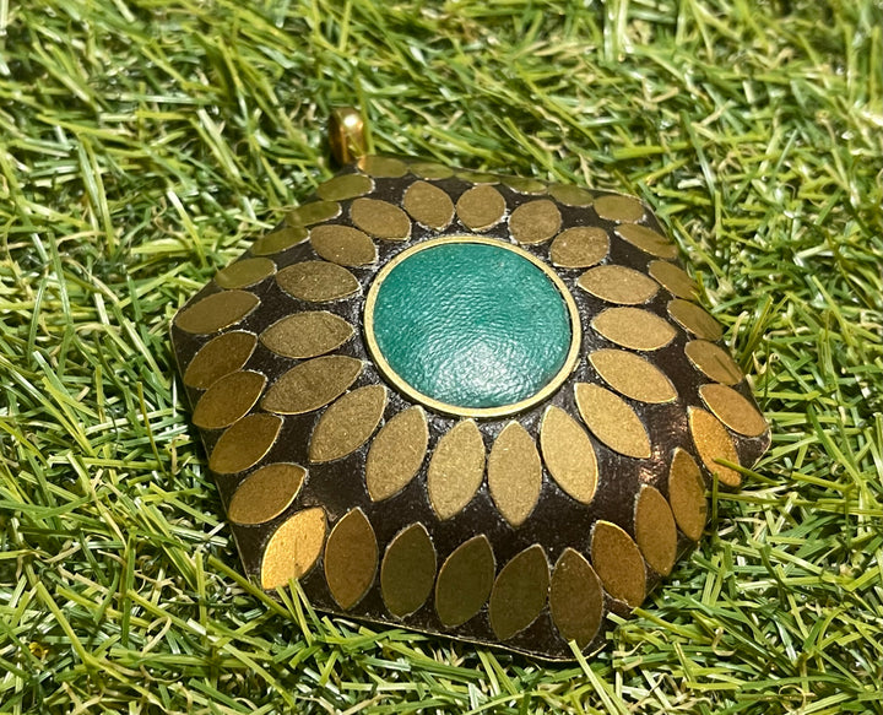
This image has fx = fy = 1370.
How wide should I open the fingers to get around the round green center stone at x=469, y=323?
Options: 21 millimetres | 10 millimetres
21 millimetres
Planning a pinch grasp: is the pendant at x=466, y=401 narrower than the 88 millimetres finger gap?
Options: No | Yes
Yes
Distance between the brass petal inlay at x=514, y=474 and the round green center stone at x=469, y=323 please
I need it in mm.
16 millimetres
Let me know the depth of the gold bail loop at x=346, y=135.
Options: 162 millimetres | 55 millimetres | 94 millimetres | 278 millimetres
162 millimetres
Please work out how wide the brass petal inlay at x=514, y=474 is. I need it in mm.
5 millimetres
